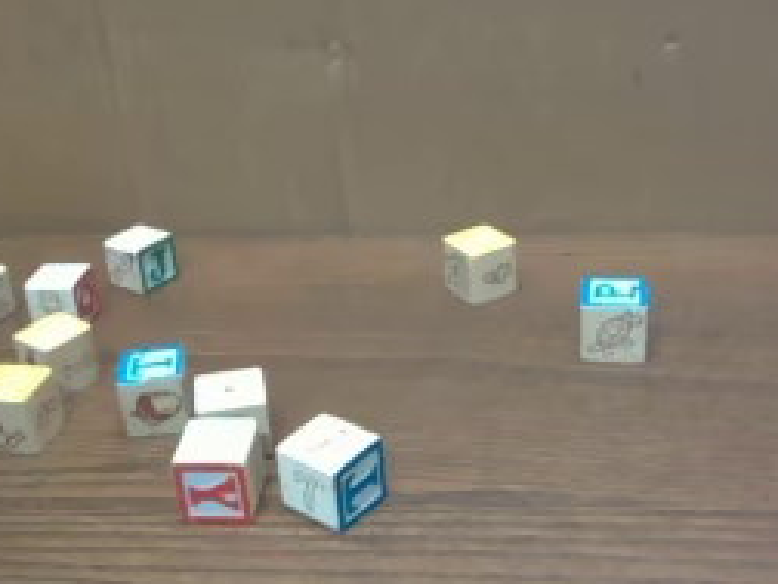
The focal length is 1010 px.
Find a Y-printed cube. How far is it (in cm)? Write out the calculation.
Position in the image: (331, 449)
Opposite edges: (331, 415), (331, 526)
Size in the image = 526 − 415 = 111 px
Actual size ≈ 4.3 cm
Depth = focal length × actual size / size in the image = 1010 × 4.3 / 111 = 39.1 cm
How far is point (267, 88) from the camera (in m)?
0.630
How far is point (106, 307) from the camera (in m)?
0.597
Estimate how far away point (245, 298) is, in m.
0.586
